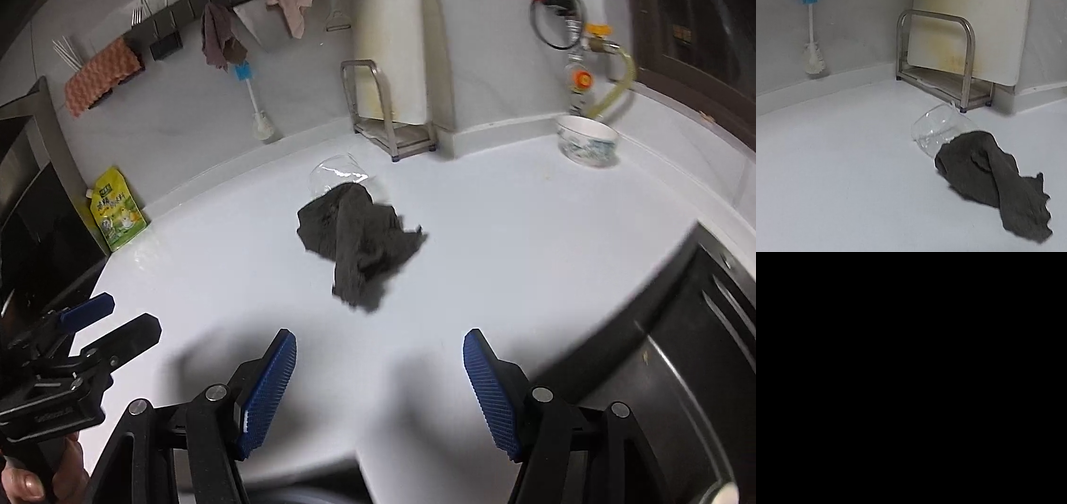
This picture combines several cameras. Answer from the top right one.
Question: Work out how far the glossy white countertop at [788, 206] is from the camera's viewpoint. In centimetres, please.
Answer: roughly 27.2cm

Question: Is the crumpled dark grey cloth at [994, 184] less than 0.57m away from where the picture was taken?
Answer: yes

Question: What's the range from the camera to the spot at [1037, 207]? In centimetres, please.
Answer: roughly 23.2cm

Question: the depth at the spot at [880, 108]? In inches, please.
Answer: roughly 19.7in

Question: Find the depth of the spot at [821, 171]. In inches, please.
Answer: roughly 13.0in

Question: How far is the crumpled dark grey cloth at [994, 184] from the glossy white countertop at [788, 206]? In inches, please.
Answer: roughly 9.0in

